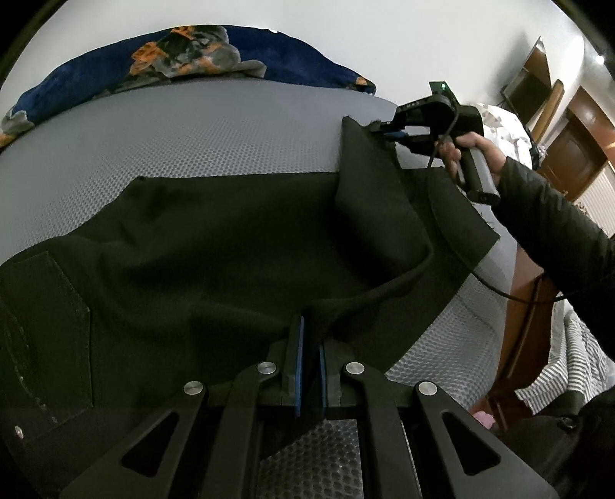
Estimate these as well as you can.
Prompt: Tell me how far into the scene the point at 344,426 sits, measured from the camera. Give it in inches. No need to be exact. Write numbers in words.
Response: five inches

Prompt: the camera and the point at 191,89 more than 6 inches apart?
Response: yes

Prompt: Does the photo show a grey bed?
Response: yes

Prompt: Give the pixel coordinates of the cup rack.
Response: not in view

